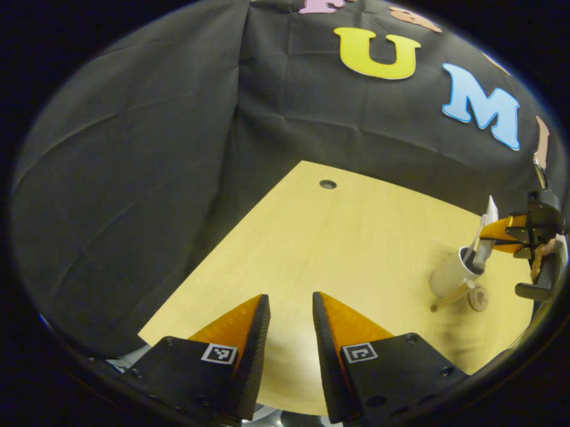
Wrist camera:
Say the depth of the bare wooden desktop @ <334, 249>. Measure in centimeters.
40.3 centimeters
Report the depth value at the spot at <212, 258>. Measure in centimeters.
36.8 centimeters
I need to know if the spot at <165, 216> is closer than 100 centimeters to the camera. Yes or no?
yes
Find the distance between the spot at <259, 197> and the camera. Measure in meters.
1.102 meters
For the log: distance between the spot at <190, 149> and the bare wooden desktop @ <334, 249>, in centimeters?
69.4 centimeters
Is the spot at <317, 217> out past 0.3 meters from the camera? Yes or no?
yes
